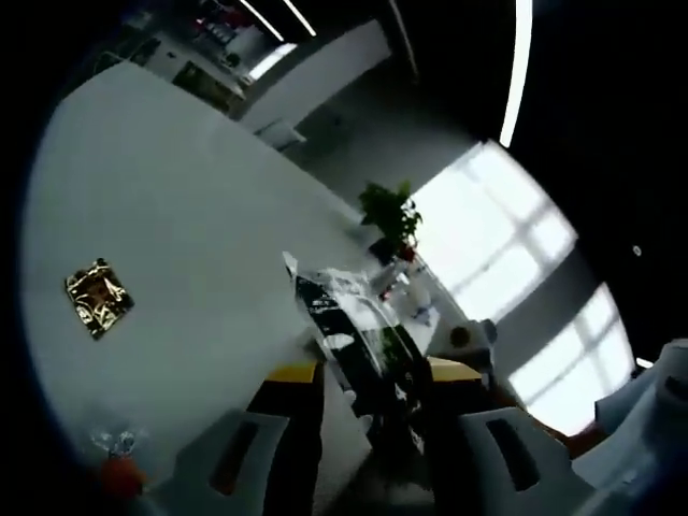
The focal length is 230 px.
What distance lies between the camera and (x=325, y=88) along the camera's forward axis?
215.6 centimetres

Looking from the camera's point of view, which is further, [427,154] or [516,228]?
[427,154]

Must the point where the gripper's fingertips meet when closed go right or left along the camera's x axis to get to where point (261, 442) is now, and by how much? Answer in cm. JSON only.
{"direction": "left", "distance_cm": 2.7}

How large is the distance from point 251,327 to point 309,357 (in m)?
0.097

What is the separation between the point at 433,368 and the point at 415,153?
2973mm

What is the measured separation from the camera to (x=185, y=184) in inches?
11.13

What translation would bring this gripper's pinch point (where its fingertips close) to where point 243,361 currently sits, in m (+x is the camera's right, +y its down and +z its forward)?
(-0.131, 0.055, 0.080)

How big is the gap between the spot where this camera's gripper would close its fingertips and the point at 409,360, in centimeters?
5.1

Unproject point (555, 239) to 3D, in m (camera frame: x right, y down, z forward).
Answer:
(2.247, -0.298, 2.012)

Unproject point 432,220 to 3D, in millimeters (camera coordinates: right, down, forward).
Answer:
(767, -501, 2536)

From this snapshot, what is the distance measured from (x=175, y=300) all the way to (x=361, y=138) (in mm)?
3169

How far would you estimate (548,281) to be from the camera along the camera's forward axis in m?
2.003

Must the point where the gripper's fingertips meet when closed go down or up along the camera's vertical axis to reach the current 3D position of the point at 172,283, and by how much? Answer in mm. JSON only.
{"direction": "up", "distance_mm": 30}

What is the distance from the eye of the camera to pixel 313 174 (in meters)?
2.966

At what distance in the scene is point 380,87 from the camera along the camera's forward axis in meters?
2.782

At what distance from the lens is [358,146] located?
2.805 metres

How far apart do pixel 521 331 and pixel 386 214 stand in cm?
215.1

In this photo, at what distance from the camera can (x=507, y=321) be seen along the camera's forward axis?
2.133 meters

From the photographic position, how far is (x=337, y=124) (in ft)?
9.517

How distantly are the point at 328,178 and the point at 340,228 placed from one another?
7.083 ft

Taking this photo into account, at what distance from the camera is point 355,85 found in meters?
2.877

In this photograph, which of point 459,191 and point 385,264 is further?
point 459,191

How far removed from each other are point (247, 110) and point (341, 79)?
1197mm

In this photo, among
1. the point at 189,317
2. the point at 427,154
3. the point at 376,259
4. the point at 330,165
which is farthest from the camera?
the point at 330,165

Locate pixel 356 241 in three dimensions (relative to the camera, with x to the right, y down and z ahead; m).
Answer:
(-0.049, -0.112, 1.114)

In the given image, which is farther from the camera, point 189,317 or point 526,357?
point 526,357

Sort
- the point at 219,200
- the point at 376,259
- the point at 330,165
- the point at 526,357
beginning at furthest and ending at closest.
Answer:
1. the point at 330,165
2. the point at 526,357
3. the point at 376,259
4. the point at 219,200
